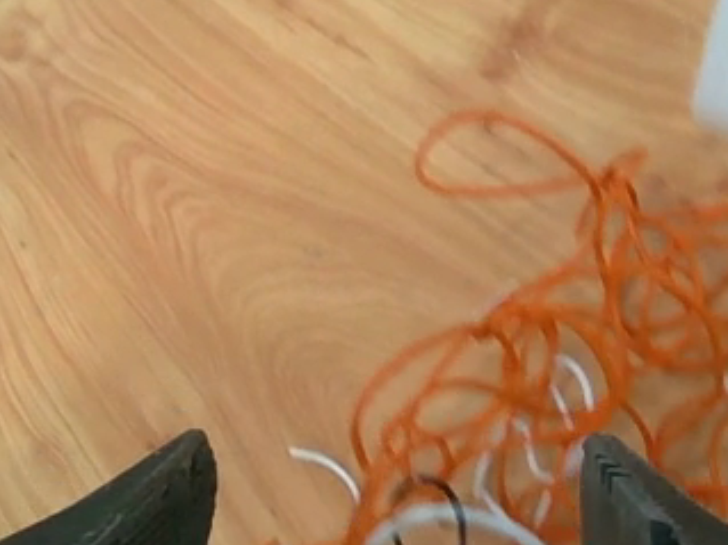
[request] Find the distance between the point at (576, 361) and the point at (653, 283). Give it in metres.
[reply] Somewhere around 0.029 m.
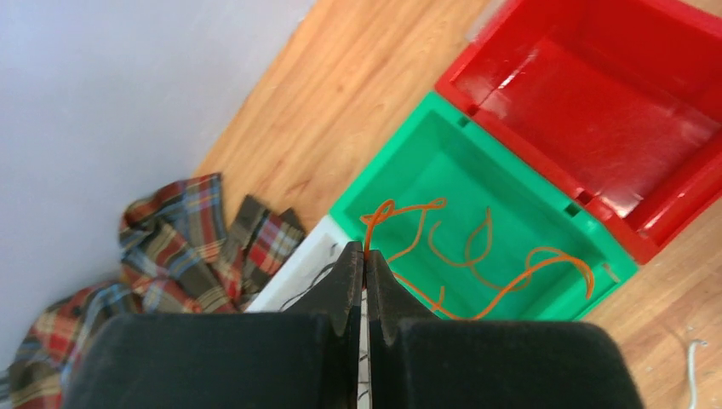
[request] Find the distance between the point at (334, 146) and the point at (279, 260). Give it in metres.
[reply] Somewhere around 0.131 m.
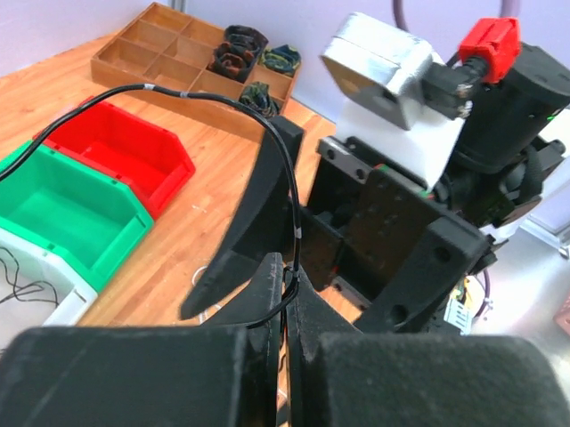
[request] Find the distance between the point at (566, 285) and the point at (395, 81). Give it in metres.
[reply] Somewhere around 0.808 m.
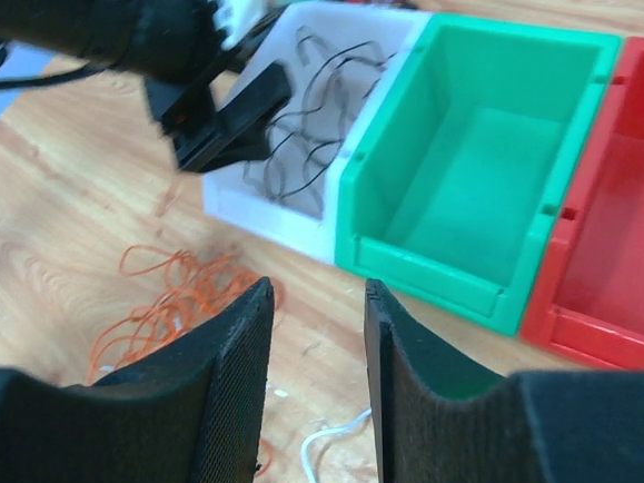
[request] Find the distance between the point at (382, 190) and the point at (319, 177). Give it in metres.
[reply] Somewhere around 0.089 m.
